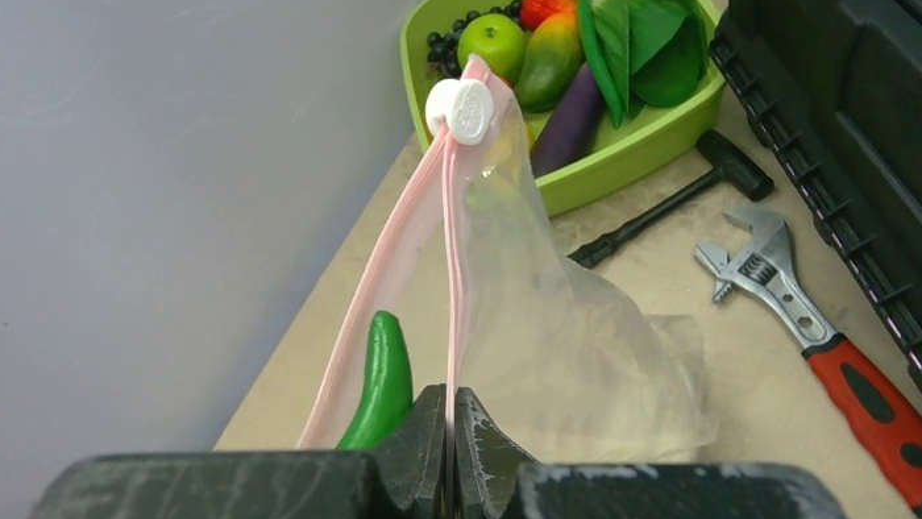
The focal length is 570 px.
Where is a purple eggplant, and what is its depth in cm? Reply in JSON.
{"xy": [565, 137], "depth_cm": 52.4}
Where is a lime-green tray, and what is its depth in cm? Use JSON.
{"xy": [635, 149], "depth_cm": 46.1}
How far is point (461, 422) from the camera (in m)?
0.114
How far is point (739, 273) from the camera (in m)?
0.424
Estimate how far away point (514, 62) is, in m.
0.609
